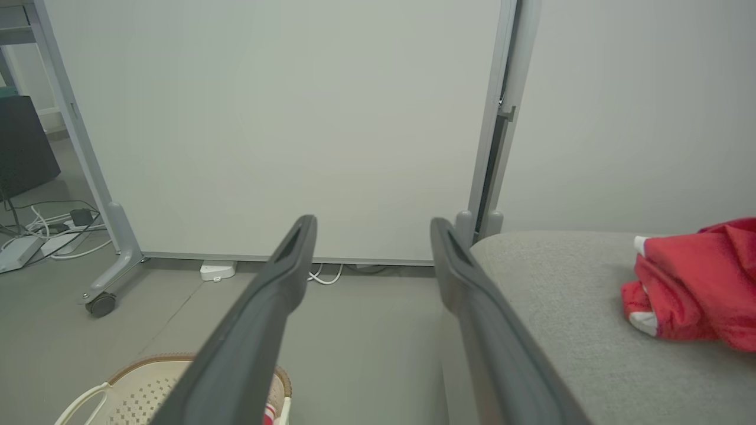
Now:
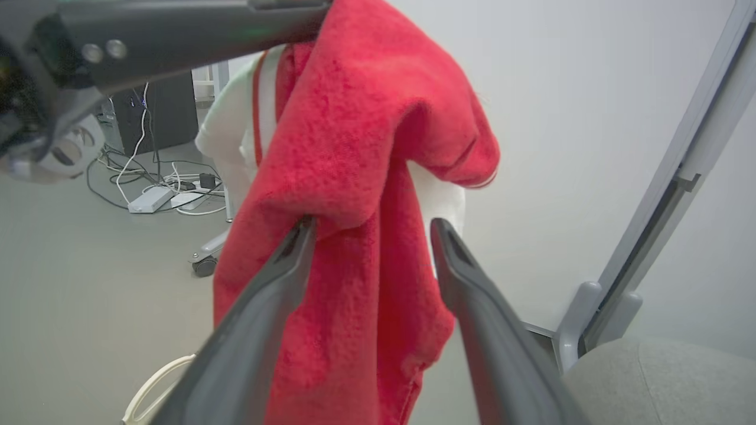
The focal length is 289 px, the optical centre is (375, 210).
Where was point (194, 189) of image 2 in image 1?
[67, 230]
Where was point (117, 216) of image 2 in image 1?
out of view
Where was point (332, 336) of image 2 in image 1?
moved
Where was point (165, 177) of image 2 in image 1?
[28, 225]
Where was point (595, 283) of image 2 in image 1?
[466, 211]
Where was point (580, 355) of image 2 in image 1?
hidden
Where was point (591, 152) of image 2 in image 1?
[434, 105]
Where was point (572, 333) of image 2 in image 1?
hidden
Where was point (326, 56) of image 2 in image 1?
moved
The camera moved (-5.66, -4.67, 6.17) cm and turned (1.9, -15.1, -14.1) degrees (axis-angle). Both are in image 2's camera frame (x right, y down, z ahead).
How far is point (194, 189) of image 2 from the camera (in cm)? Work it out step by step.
In image 1: (67, 230)
Lens distortion: too large to triangulate
Estimated depth: about 125.6 cm
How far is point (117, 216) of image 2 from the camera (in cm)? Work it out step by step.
In image 1: out of view, so can't triangulate
Estimated depth: about 104.9 cm
